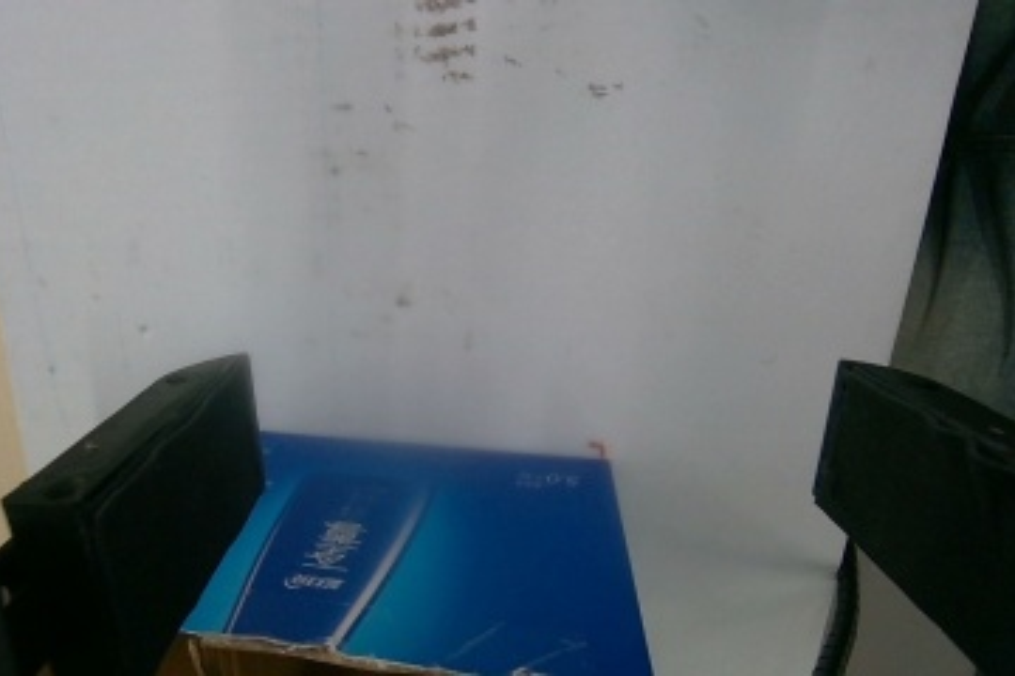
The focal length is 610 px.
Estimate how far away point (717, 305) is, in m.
0.32
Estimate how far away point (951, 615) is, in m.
0.07
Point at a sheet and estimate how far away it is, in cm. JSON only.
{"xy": [469, 240], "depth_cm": 32.0}
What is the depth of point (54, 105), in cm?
32.2
